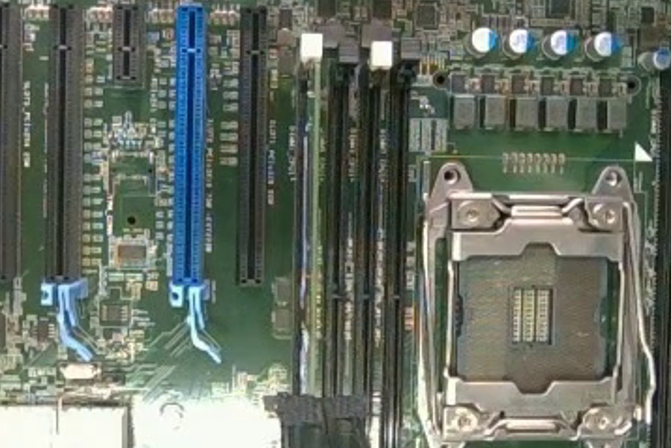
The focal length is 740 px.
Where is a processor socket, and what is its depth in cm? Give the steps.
Position in the image: (531, 349)
Edge pixels: (536, 194), (536, 439)
Size in the image = 439 - 194 = 245 px
Actual size ≈ 8.3 cm
Distance = focal length × actual size / size in the image = 740 × 8.3 / 245 = 25.1 cm
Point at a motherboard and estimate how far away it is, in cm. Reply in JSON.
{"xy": [394, 150], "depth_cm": 24.9}
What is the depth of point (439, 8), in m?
0.251
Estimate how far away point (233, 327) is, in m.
0.250
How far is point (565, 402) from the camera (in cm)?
24.9
